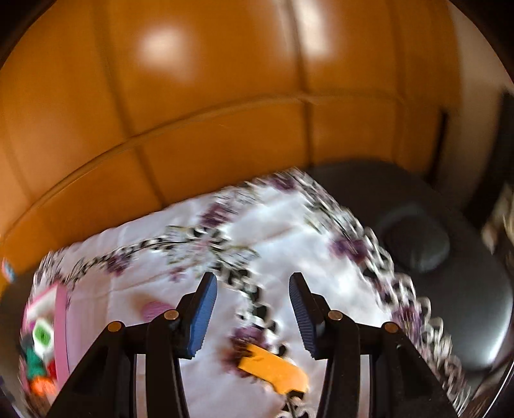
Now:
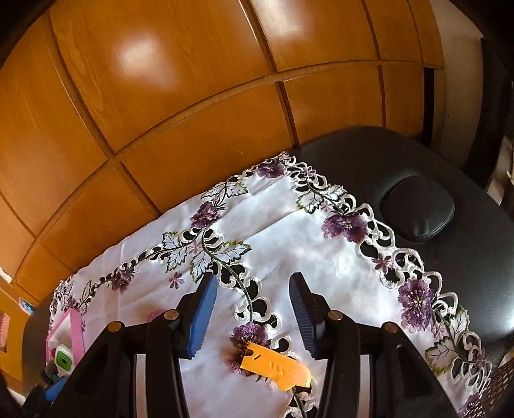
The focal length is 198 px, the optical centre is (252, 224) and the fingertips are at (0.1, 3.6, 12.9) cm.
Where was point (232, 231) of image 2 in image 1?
[240, 236]
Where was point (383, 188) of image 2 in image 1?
[387, 220]
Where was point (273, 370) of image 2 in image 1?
[271, 373]
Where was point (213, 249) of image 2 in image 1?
[219, 250]
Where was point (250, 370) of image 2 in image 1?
[247, 371]
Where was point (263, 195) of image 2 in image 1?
[275, 208]
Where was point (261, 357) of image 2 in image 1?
[260, 359]
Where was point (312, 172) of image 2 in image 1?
[323, 193]
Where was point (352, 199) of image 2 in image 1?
[358, 225]
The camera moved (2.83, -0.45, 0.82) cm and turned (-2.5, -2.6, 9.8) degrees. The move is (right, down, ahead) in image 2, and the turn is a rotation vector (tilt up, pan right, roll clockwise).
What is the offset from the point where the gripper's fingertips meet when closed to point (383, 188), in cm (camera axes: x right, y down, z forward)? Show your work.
In image 1: (387, 220)
Lens distortion: too large to triangulate
Estimated depth ≈ 26.0 cm
Right of the camera ≈ 20.7 cm
Down from the camera ≈ -5.8 cm
From the fingertips = (right, down, depth) − fingertips = (20.7, -5.8, 26.0) − (0.1, 3.6, 12.9) = (20.6, -9.4, 13.1) cm
Is that point where the fingertips would close? no
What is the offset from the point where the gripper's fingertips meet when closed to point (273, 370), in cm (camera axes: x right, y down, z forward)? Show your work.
In image 1: (271, 373)
Lens distortion: too large to triangulate
Estimated depth ≈ 13.7 cm
Right of the camera ≈ 1.8 cm
Down from the camera ≈ 12.6 cm
From the fingertips = (right, down, depth) − fingertips = (1.8, 12.6, 13.7) − (0.1, 3.6, 12.9) = (1.7, 9.0, 0.8) cm
Is that point where the fingertips would close? no
